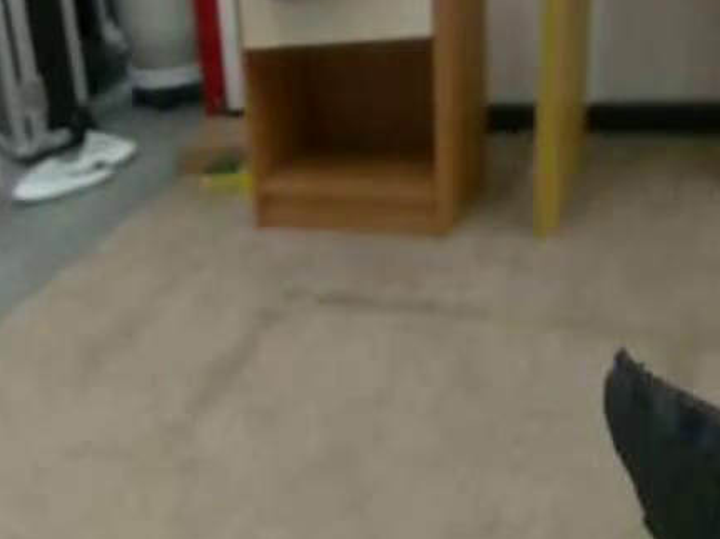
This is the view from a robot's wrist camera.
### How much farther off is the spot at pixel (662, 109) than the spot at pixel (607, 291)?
approx. 51 centimeters

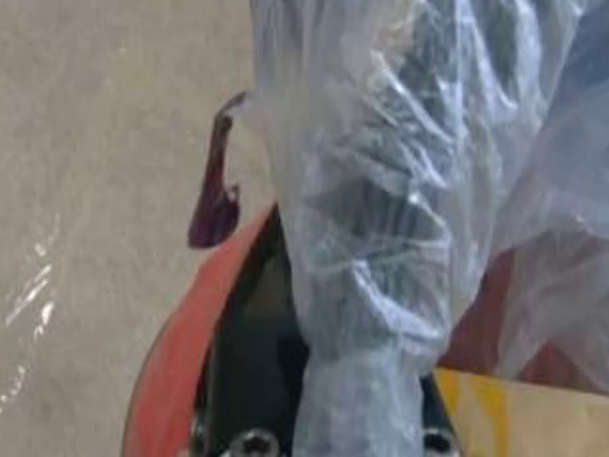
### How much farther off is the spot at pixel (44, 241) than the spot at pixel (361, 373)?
approx. 49 centimeters

